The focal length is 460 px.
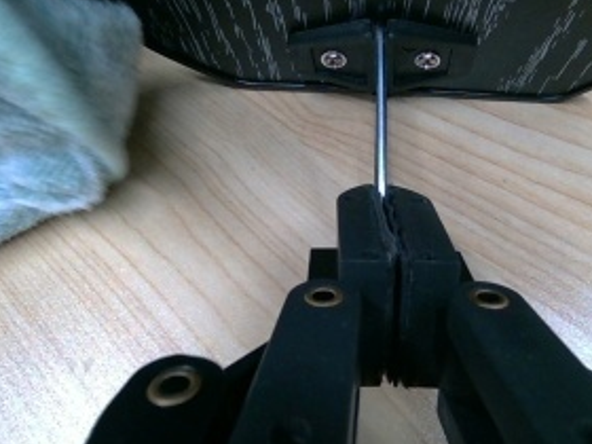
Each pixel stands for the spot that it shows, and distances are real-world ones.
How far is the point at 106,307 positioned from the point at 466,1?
0.343ft

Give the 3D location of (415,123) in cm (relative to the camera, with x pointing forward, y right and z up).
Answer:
(13.1, 3.5, 2.9)

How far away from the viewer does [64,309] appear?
0.115 meters

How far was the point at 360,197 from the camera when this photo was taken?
9.3 centimetres

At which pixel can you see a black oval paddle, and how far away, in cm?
(529, 22), 9.8 cm

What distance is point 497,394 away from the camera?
0.054 metres

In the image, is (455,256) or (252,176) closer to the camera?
(455,256)

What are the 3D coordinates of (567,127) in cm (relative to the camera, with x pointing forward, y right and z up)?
(12.4, 7.8, 2.7)

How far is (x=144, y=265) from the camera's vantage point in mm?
119

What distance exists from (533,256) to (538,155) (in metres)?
0.032

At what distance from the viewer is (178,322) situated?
0.110m

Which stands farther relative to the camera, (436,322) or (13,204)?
(13,204)

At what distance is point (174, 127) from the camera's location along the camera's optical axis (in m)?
0.140

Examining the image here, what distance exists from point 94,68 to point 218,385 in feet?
0.282

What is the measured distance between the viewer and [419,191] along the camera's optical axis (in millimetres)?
120

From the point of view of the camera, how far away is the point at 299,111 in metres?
0.138

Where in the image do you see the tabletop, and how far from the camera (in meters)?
[582,220], 0.110 meters

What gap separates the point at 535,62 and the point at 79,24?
11.1 cm

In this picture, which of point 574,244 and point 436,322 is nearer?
point 436,322

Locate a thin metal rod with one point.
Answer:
(381, 117)
